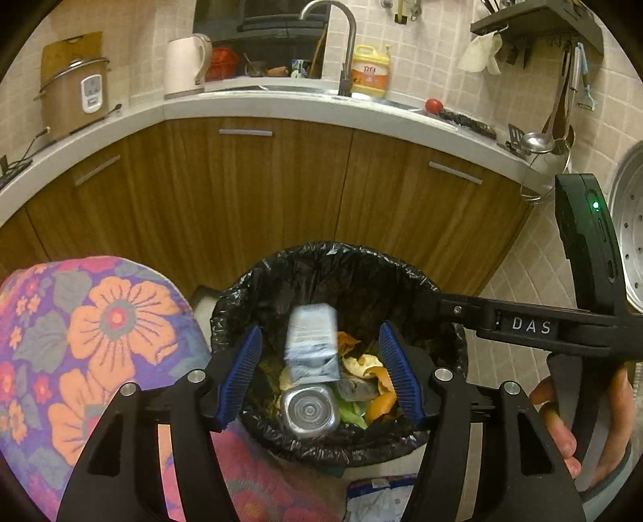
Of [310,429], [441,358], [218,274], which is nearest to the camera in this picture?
[310,429]

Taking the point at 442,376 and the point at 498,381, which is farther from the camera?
the point at 498,381

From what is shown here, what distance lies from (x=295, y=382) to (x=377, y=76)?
3.274 ft

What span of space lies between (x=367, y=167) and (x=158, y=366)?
529 millimetres

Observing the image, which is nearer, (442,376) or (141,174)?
(442,376)

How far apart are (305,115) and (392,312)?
425 mm

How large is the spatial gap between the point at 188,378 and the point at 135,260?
687 mm

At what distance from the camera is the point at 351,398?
0.31 meters

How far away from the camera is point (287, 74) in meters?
0.85

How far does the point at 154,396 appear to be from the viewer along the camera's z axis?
6.3 centimetres

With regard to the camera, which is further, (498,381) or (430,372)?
(498,381)

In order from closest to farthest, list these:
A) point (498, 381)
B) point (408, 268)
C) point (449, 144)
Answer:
point (408, 268)
point (449, 144)
point (498, 381)

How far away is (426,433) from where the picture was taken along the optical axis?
6.13 inches

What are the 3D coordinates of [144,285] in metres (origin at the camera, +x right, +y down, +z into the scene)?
(-0.156, 0.017, 0.175)

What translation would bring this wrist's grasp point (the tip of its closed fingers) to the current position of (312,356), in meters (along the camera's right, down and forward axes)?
(-0.011, 0.067, 0.135)

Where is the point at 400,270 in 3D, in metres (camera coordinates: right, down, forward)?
(0.103, 0.006, 0.315)

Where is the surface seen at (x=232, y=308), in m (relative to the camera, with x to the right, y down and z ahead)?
(-0.092, 0.044, 0.239)

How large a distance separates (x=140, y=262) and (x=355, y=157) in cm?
64.9

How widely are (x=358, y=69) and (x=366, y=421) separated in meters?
1.05

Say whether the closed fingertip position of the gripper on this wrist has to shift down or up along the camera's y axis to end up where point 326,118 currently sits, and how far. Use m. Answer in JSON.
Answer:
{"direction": "up", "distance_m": 0.343}

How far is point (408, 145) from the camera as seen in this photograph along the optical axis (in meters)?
0.46

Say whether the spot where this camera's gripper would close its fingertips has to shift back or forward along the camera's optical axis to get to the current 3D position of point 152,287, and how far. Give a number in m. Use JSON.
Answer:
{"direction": "forward", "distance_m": 0.047}

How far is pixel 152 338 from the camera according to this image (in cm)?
14.1

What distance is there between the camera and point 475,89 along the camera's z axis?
0.59m

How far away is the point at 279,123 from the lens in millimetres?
481

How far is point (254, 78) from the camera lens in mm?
847

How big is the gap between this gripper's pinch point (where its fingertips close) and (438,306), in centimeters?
8.0
